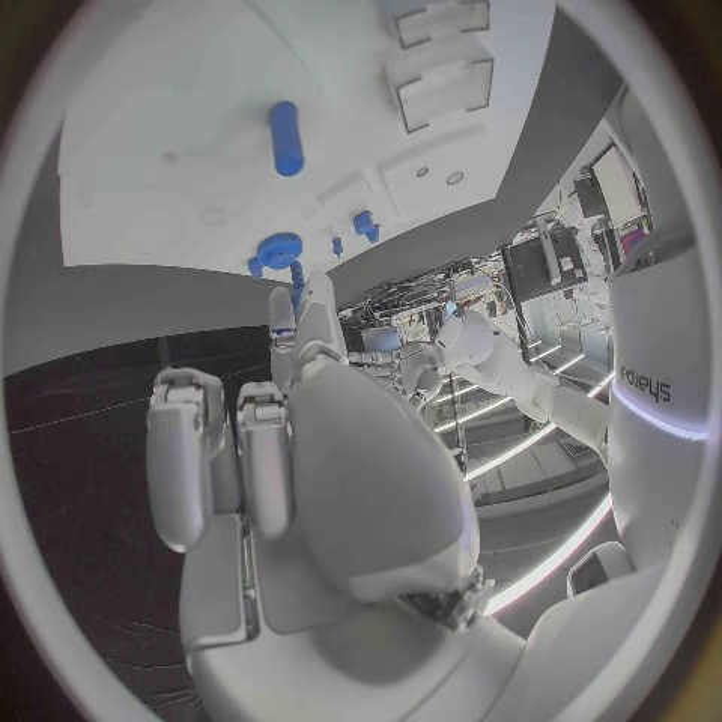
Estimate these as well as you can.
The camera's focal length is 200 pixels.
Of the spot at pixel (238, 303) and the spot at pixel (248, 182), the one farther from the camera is the spot at pixel (238, 303).
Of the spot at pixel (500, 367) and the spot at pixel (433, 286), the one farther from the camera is the spot at pixel (433, 286).
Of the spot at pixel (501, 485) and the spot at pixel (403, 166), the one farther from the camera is the spot at pixel (501, 485).
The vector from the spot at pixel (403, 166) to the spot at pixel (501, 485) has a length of 406.5 cm.
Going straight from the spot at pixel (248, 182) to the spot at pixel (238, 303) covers 31.2 cm.
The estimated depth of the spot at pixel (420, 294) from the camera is 77.1 cm.
